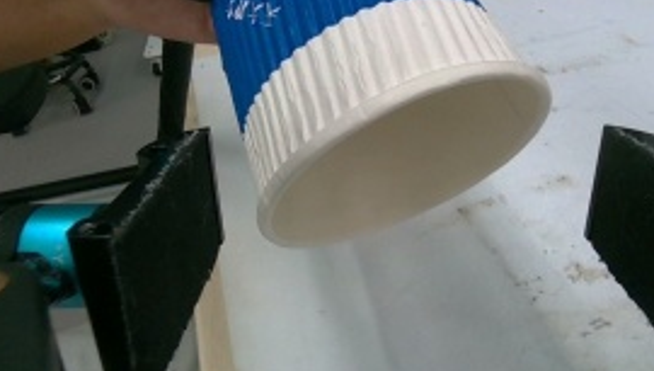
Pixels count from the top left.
The point at (151,18) or the point at (98,255), farther from camera? Answer: point at (151,18)
what is distance between the point at (328,86) and the point at (73,10)
Give it in cm. Number only. Answer: 23.6
is the point at (328,86) nearer to camera compared to the point at (73,10) Answer: yes
distance the point at (497,214) and the point at (238,238)
Give it in cm. Number only. Answer: 15.1
Need depth of the point at (497,214) from the camera. Give it in cm. Number only. Answer: 29.7
